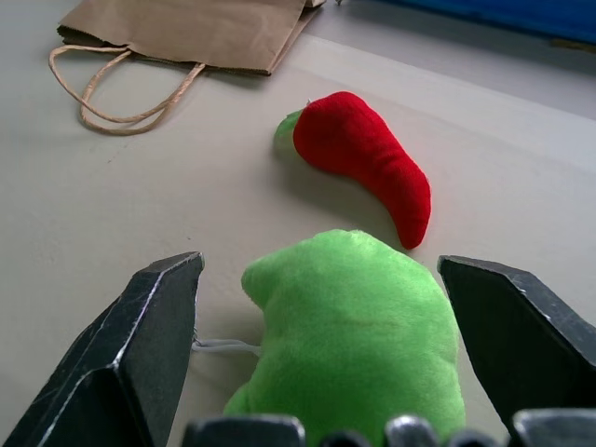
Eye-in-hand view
**Question:** Where in the image do you see a green plush, and how far from the camera (in inches)?
**Answer:** column 354, row 327, 5 inches

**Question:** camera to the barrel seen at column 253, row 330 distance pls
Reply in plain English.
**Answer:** I can't find the barrel in this picture.

